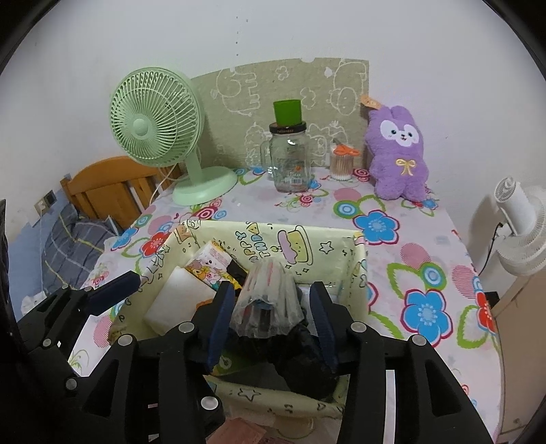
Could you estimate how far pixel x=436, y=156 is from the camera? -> 16.0 in
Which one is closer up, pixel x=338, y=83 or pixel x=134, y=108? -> pixel x=134, y=108
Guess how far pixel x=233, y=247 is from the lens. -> 8.7 in
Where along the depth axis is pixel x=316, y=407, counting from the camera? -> 3.3 in
